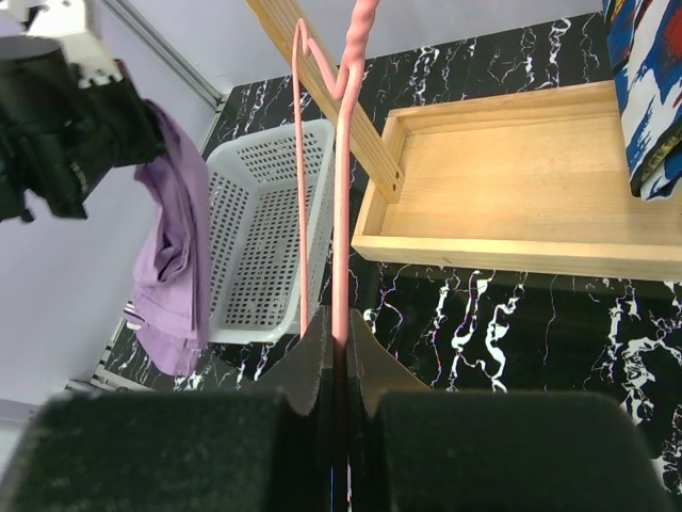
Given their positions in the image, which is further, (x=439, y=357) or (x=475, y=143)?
(x=475, y=143)

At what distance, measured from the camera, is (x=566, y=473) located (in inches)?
1.17

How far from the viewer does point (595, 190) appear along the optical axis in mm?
498

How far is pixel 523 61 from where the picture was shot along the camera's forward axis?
637 mm

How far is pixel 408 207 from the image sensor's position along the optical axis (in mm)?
616

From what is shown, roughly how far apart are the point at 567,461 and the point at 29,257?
947mm

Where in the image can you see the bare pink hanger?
(341, 234)

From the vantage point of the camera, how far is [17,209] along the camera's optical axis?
1.027 ft

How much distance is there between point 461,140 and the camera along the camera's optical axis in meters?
0.621

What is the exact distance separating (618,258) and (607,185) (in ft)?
0.409

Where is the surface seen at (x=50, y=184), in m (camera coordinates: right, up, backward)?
(-0.234, 0.061, -0.328)

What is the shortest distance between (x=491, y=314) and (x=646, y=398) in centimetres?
16.8

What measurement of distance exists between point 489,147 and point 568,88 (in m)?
0.119

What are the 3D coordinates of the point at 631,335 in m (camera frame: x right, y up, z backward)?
(0.294, -0.077, -0.424)

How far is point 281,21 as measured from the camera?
0.386 meters

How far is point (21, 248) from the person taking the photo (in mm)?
751

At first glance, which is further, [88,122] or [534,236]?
[534,236]

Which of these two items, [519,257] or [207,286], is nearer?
[519,257]
